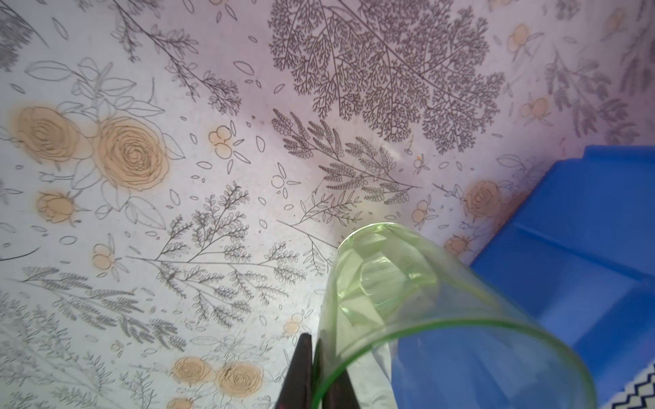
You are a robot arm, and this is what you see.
From the viewpoint of this photo, the blue plastic bin at pixel (584, 219) is 0.141m away.
The z-distance from the camera to the spot at pixel (61, 72) is 0.119m.
Comparing the spot at pixel (348, 112) and the spot at pixel (492, 213), the smaller distance from the camera belongs to the spot at pixel (348, 112).
The z-distance from the camera to the spot at pixel (307, 208) is 0.160m.
In camera coordinates, the spot at pixel (92, 168) has a depth of 0.134m.
